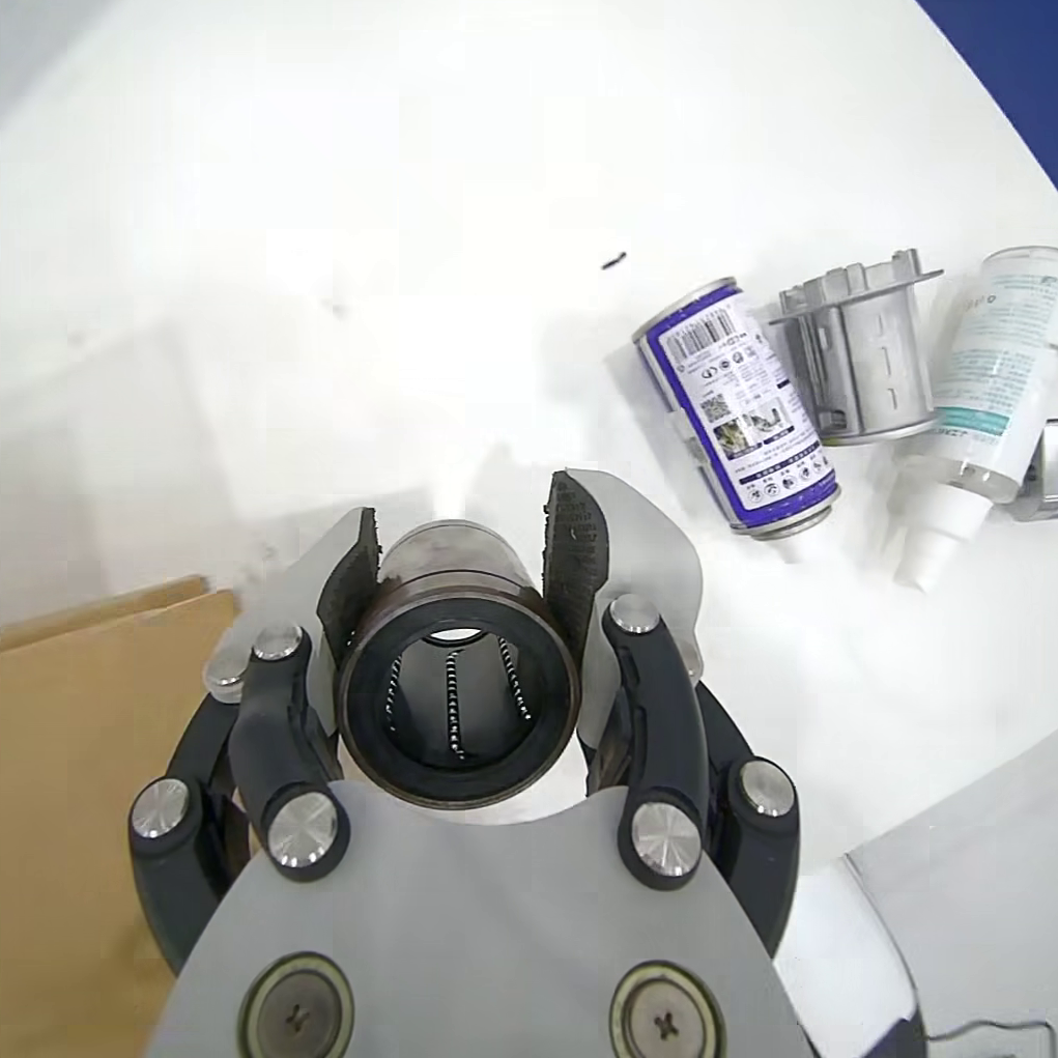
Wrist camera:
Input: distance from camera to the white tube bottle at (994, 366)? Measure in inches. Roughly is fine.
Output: 7
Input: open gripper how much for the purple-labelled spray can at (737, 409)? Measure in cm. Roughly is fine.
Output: 4
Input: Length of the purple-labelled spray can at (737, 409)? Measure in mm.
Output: 97
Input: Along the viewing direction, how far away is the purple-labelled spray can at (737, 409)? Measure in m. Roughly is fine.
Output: 0.18
